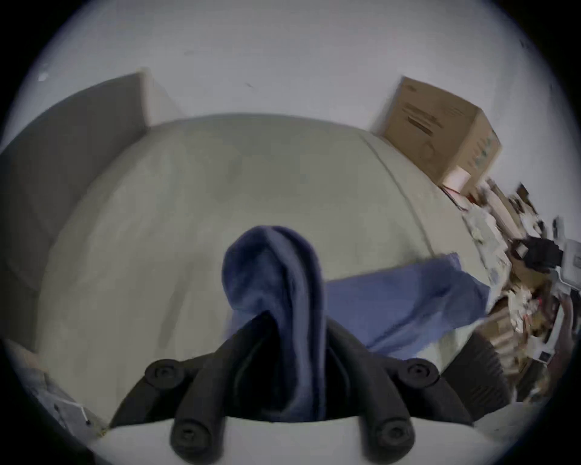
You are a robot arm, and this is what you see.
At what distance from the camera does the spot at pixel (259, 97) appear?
About 72.9 centimeters from the camera.
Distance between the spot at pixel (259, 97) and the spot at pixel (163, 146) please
About 58.2 centimeters.
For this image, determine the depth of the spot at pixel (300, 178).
Depth: 39.7 centimeters.
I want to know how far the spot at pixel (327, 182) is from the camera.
Maybe 40.9 centimeters.
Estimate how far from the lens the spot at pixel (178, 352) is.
The depth is 14.2 centimeters.
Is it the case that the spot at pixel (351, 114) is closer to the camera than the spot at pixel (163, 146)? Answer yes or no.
no
